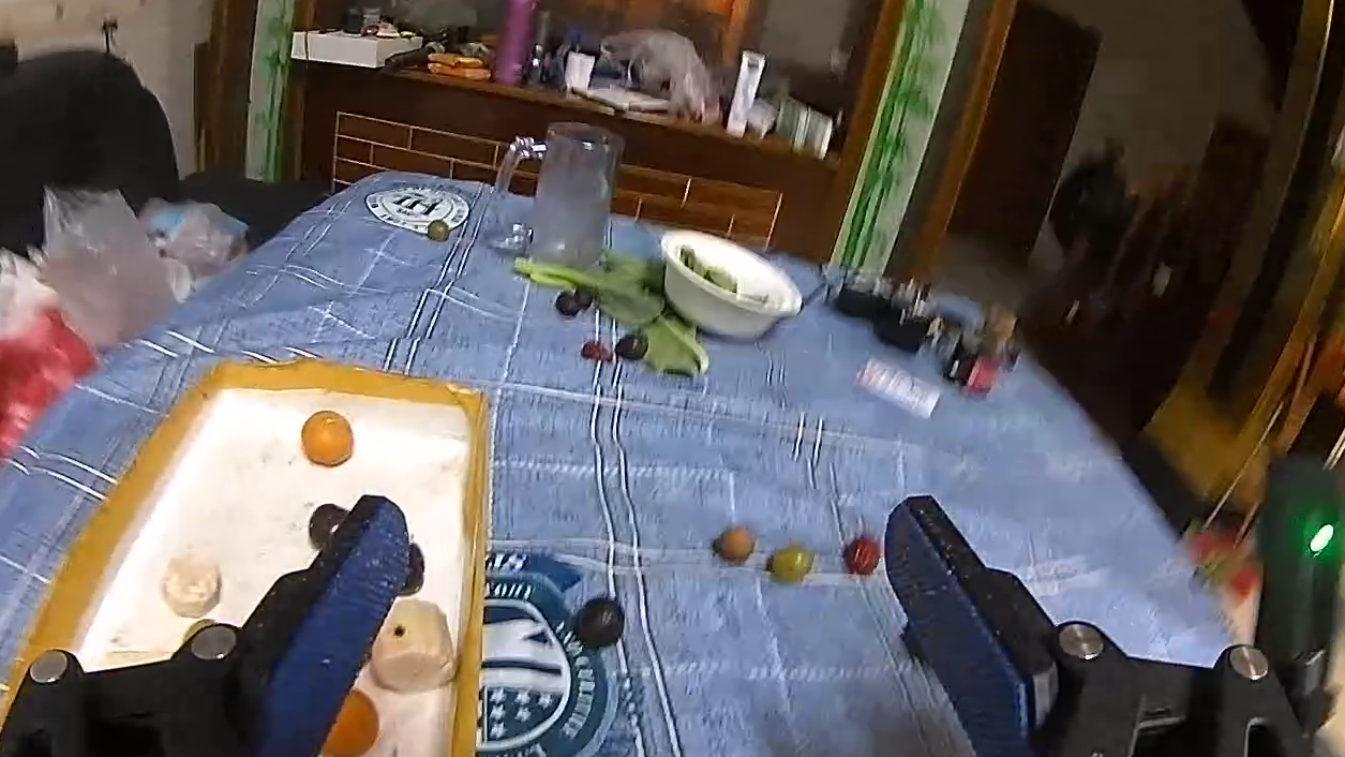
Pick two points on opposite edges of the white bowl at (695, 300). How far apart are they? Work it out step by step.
Actual size ≈ 12.2 cm
Opposite edges: (663, 259), (781, 318)
Size in pixels = √((781 - 663)² + (318 - 259)²) = 132 px
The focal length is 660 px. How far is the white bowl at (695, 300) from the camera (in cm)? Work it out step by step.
Depth = focal length · actual size / size in pixels = 660 · 12.2 / 132 = 61.0 cm
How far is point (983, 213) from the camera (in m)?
4.219
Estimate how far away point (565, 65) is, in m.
1.318
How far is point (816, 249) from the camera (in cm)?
140.5
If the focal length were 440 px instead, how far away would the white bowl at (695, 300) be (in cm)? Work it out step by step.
Depth = focal length · actual size / size in pixels = 440 · 12.2 / 132 = 40.7 cm
